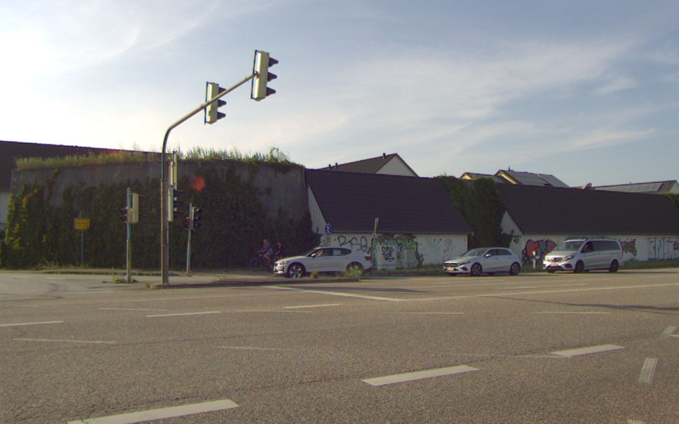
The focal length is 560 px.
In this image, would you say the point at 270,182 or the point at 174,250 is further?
the point at 270,182

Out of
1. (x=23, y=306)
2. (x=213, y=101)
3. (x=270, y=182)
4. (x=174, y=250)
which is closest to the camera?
(x=23, y=306)

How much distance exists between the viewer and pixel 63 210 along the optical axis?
33372 mm

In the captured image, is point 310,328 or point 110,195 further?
point 110,195

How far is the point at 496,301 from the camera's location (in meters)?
12.4

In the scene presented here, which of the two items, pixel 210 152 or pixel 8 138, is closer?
pixel 210 152

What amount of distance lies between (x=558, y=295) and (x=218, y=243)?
21.9m

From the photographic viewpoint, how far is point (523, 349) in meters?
7.32

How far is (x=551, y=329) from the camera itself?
887 centimetres

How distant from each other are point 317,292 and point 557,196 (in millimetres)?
41754

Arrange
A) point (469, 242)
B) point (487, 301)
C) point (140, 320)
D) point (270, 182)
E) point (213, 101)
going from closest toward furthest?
point (140, 320) < point (487, 301) < point (213, 101) < point (270, 182) < point (469, 242)

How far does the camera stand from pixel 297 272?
73.3 ft

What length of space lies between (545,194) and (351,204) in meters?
21.9

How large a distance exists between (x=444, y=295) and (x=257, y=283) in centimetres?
687

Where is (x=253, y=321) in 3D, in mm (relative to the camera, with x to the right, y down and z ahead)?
(-1415, 1711, 8981)

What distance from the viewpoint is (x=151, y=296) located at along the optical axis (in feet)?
43.9

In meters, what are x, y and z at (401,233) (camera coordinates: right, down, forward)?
(4.09, 1.43, 38.13)

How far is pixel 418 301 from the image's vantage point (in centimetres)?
1225

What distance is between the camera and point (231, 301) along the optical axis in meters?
12.0

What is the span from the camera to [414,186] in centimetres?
4178

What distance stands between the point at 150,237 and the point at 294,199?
9.52 meters

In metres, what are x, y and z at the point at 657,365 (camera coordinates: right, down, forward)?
(3.55, 1.67, 6.63)

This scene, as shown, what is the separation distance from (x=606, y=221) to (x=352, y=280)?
131 ft
